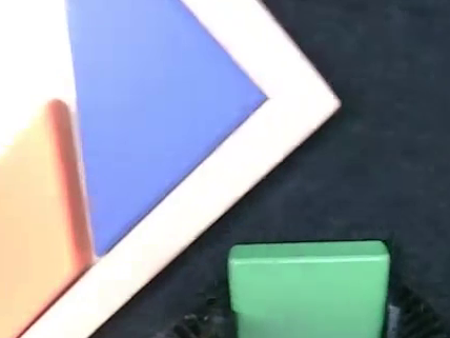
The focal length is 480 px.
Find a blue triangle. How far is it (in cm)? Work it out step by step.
Location: (163, 94)
Edges: (80, 124), (257, 106)
Span in the image = sqrt((257 - 80)^2 + (124 - 106)^2) = 178 px
Real span: about 4.4 cm
Distance from the camera = focal length * real span / span in the image = 480 * 4.4 / 178 = 11.9 cm
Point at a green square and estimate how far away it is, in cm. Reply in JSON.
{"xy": [307, 299], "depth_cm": 12.6}
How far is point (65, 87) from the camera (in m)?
0.117
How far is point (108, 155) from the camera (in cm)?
12.1
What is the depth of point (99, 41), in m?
0.111
